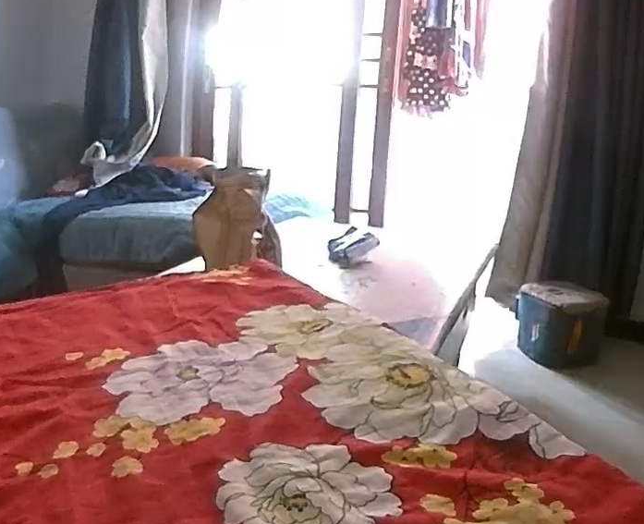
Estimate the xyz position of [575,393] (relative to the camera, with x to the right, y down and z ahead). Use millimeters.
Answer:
(816, 408, 1669)

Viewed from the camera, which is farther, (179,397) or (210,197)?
(210,197)

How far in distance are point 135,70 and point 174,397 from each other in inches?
102.03

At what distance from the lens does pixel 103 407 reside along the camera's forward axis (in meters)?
0.419

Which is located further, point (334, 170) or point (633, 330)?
point (334, 170)

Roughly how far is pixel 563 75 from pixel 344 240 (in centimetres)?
112.9

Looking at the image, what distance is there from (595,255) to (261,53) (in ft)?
6.294

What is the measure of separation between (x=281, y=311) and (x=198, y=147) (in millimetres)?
2523

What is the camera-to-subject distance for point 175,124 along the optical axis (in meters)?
2.862

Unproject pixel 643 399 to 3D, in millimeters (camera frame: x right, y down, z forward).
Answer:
(1053, 424, 1613)

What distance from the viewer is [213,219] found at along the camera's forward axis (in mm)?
1176

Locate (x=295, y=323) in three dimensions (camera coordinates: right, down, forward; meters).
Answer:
(-0.028, 0.065, 0.599)

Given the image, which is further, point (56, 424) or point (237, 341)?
point (237, 341)

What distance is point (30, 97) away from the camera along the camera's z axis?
119.97 inches

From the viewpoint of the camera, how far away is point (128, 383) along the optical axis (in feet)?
1.508

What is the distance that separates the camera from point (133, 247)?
1.929 metres

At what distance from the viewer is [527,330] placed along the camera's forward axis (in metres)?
1.953

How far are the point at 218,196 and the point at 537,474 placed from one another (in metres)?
0.946

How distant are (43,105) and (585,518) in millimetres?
3438

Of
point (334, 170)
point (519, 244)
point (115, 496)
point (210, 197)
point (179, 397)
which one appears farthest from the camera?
point (334, 170)

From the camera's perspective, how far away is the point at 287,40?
108.63 inches

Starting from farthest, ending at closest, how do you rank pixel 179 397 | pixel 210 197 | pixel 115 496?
pixel 210 197 → pixel 179 397 → pixel 115 496

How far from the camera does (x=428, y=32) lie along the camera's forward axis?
114.12 inches
